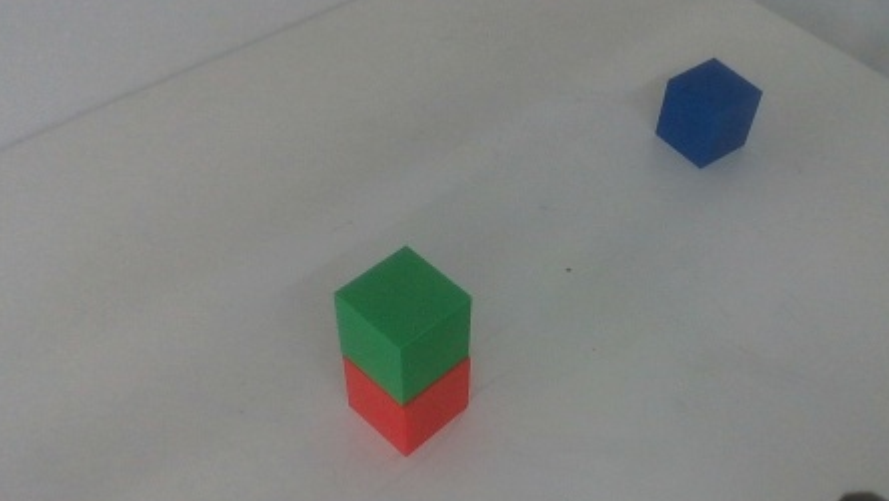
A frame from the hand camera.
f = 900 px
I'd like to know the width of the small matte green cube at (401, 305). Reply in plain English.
The width of the small matte green cube at (401, 305) is 0.071 meters.
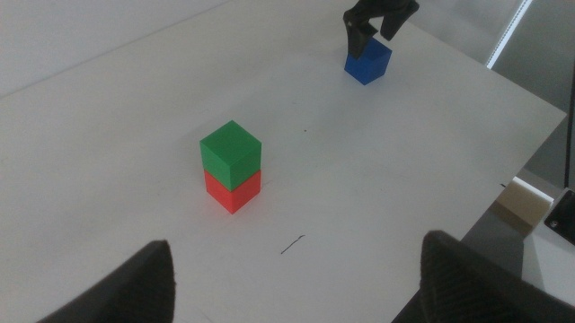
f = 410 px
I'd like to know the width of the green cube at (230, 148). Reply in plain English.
The width of the green cube at (230, 148) is 0.070 meters.
